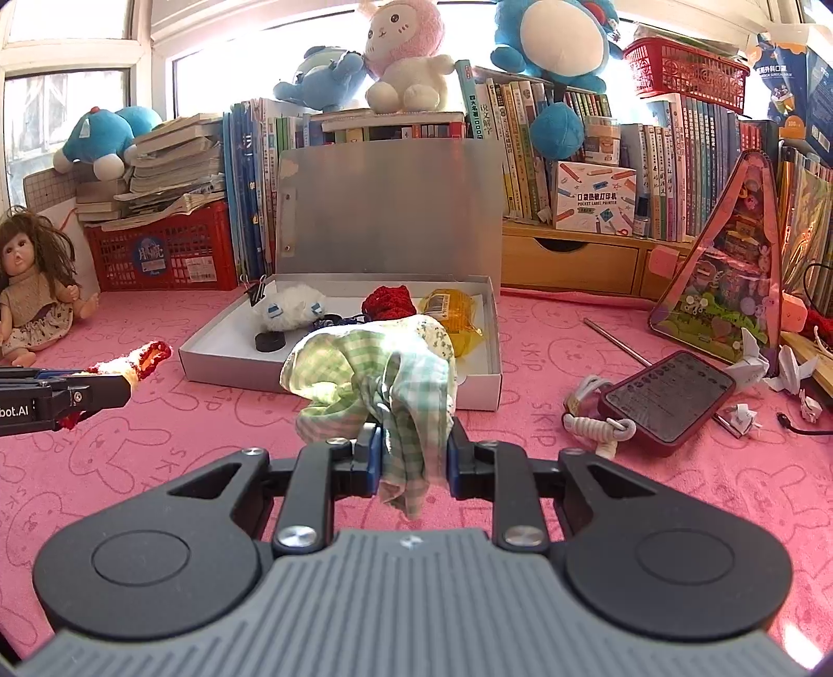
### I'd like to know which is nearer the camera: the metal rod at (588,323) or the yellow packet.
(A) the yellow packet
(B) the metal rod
A

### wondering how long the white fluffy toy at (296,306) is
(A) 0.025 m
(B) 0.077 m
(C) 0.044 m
B

